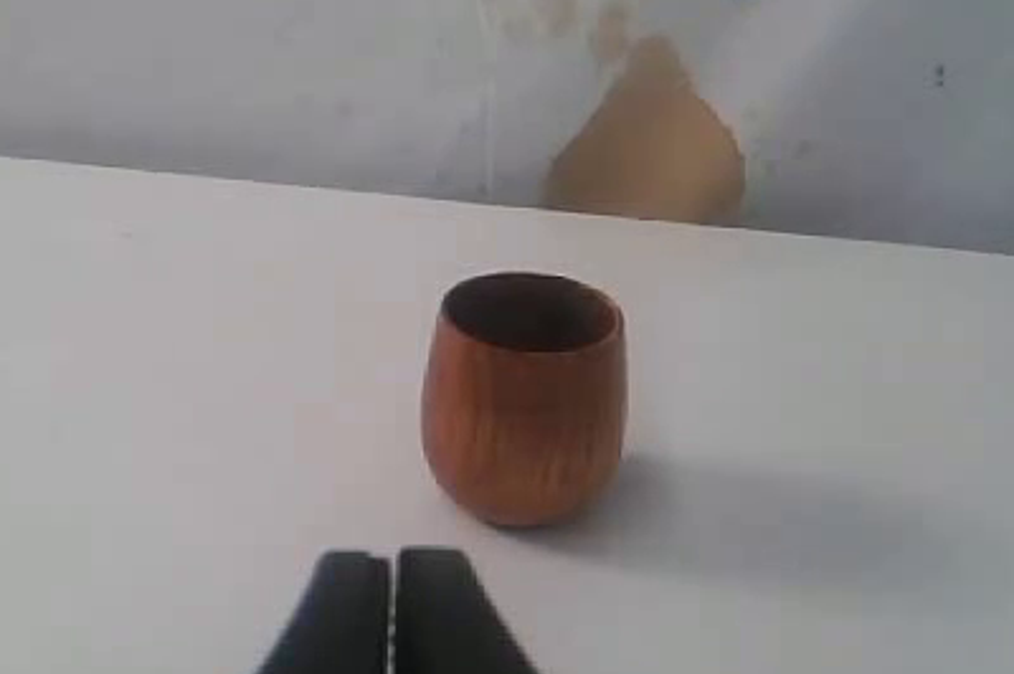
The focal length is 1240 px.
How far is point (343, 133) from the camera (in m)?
0.775
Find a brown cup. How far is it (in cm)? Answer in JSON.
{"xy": [523, 404], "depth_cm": 42.4}
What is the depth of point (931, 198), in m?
0.736
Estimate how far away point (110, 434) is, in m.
0.510
